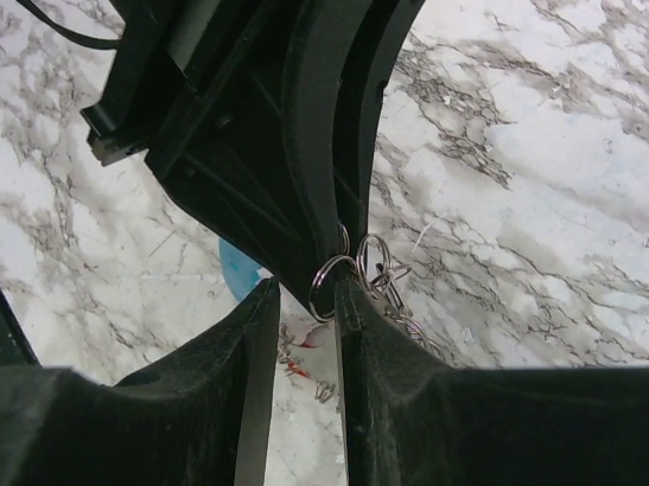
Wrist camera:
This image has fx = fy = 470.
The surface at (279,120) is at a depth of 127 mm.
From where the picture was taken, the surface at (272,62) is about 115 mm away.
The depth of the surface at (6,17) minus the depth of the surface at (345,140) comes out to 362 mm.
